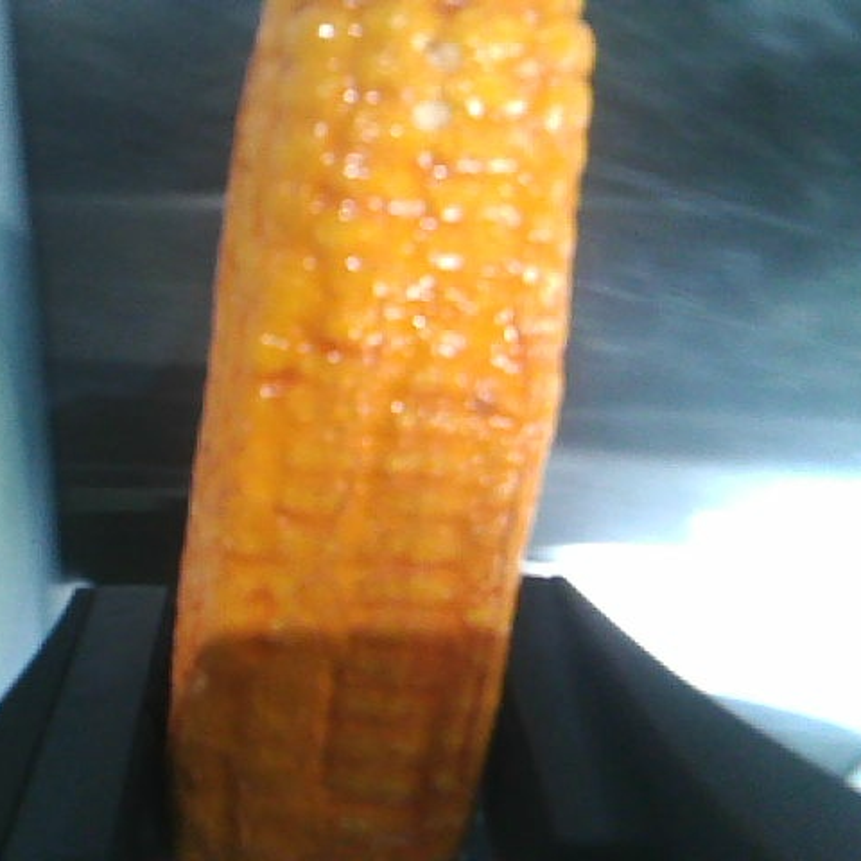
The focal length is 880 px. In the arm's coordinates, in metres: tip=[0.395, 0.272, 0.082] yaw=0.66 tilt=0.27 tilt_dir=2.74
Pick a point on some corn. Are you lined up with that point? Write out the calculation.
Corn: at (390, 318)
Going straight down, the gripper lands at: (322, 652)
Gap right in the image ≈ 0.012 m
Gap up in the image ≈ 0.045 m
Image right, in the arm's axes = (cos(yaw), sin(yaw)) = (cos(0.66), sin(0.66)) = (0.790, 0.613)
Image up, in the arm's axes = (-sin(yaw), cos(yaw)) = (-0.613, 0.790)
Move = gap right * image right + gap up * image up = 0.012 * (0.790, 0.613) + 0.045 * (-0.613, 0.790) = (-0.018, 0.043) m
New position = tip + move = (0.395, 0.272) + (-0.018, 0.043) = (0.377, 0.315) m
Length of the move = sqrt((-0.018)^2 + 0.043^2) = 0.047 m
Lined up (within 0.02 m)? 0.047 >= 0.02, so no
